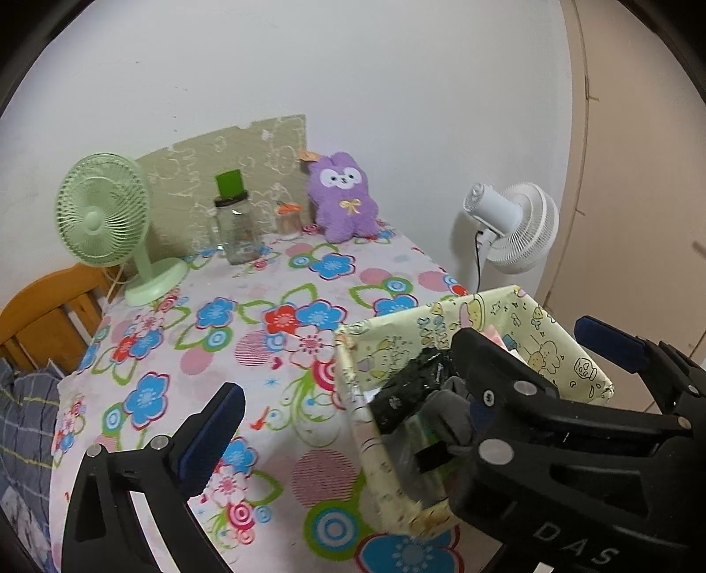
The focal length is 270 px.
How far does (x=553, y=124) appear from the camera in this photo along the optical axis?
26.01 inches

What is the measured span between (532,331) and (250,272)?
0.464 meters

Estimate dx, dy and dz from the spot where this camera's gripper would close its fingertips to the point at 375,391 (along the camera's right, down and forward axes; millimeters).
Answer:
(19, 47, 126)

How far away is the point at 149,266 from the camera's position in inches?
17.96

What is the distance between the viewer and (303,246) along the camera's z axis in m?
0.557

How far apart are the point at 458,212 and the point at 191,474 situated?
0.897 metres

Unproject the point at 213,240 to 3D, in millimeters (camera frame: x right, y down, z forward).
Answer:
(-354, -168, 597)

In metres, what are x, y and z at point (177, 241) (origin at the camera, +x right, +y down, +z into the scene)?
(-0.446, -0.166, 0.558)

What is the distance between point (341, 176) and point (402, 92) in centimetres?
30.2

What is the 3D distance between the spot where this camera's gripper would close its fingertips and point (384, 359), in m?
0.110

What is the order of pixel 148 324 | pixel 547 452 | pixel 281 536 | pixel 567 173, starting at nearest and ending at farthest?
pixel 547 452 → pixel 281 536 → pixel 148 324 → pixel 567 173

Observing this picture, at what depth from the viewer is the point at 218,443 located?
82 mm

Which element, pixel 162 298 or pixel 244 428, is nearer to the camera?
pixel 244 428

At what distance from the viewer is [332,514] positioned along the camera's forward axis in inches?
6.97

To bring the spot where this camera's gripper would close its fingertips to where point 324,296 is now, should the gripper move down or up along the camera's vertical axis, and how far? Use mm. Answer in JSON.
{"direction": "up", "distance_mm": 53}

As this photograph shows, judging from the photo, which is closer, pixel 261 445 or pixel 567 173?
pixel 261 445

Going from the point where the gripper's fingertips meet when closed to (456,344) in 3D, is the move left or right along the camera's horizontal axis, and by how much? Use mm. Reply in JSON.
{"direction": "right", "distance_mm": 41}

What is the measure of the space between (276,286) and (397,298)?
7.90 inches

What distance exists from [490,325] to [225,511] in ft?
1.033

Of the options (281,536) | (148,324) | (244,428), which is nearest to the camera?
(281,536)

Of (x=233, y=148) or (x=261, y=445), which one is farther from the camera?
(x=233, y=148)

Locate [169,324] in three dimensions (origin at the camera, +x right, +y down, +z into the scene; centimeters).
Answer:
(-31.3, 2.7, 37.8)

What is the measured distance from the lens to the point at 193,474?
6.3cm

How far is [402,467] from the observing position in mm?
186

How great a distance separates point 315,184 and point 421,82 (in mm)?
413

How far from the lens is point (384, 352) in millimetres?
233

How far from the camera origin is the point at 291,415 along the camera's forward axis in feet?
0.841
